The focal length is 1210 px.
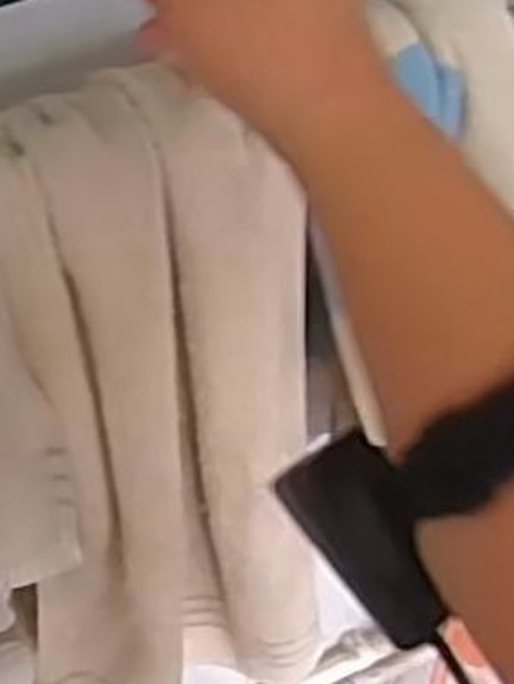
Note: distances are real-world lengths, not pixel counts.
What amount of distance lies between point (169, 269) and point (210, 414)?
0.110 metres

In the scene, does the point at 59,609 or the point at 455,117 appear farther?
the point at 59,609

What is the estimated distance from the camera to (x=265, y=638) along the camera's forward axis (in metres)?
0.790

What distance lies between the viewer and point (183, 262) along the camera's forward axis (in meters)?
0.561

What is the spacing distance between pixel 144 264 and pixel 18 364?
0.236ft

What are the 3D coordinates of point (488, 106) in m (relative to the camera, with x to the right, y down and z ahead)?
(0.105, -0.107, 0.585)

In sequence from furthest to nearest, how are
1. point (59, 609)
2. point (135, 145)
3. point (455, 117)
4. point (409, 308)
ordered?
1. point (59, 609)
2. point (455, 117)
3. point (135, 145)
4. point (409, 308)

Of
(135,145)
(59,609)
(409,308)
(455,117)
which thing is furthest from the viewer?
(59,609)

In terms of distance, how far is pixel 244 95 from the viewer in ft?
1.181

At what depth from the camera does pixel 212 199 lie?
0.551 m

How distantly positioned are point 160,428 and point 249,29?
27.7 cm

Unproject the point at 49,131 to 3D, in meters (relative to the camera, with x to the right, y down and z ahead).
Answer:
(-0.088, -0.088, 0.514)

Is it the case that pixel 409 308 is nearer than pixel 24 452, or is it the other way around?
pixel 409 308

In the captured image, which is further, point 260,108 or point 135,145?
point 135,145

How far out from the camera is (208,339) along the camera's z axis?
0.590 meters

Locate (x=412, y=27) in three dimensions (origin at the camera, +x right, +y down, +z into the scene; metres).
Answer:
(0.067, -0.137, 0.561)

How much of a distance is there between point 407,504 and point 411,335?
1.91 inches

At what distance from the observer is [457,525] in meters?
0.335

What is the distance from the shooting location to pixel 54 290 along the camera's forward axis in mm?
530

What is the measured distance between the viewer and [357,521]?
377 mm

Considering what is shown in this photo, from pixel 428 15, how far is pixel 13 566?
332 millimetres

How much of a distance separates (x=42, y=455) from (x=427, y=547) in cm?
27.1

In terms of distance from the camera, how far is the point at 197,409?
0.632 m
